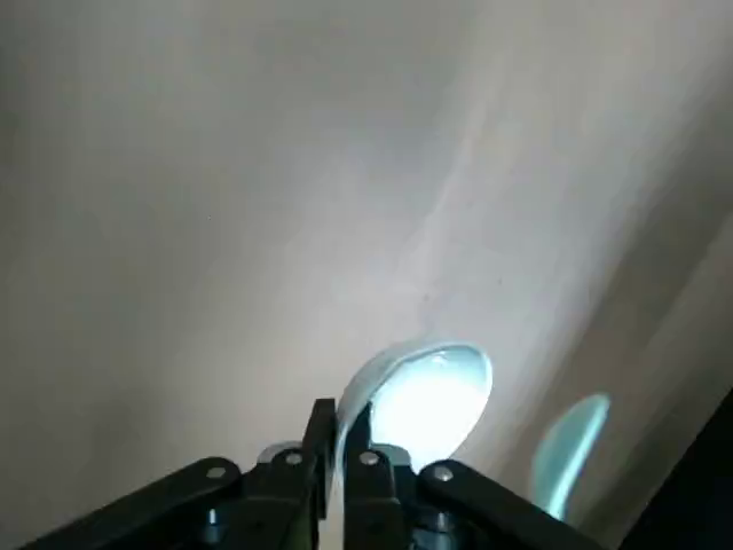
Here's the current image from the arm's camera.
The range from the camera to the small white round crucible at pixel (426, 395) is 15.8 centimetres.
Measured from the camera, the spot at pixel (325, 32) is 25.4 centimetres away.
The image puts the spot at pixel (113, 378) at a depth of 28.1 centimetres.
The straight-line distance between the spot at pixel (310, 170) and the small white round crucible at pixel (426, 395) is 18.0 centimetres.
